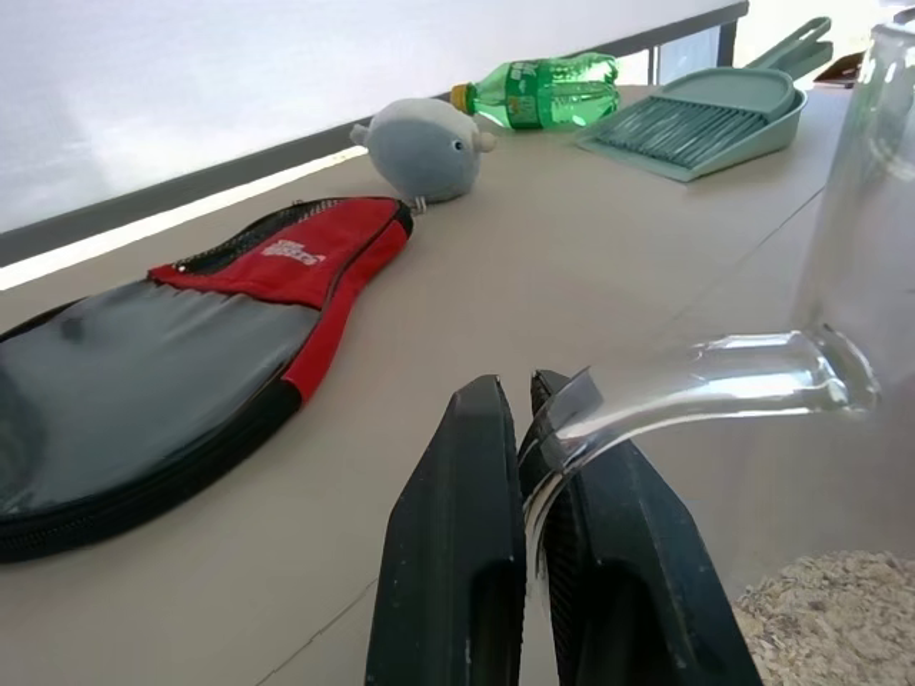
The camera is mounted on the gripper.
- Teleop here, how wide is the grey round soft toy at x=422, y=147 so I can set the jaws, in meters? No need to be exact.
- ~0.08 meters
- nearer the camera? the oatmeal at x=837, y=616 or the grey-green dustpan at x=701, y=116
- The oatmeal
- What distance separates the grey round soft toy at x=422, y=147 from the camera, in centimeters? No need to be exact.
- ~39 centimeters
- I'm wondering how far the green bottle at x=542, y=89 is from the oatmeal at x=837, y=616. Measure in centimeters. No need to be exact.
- ~51 centimeters
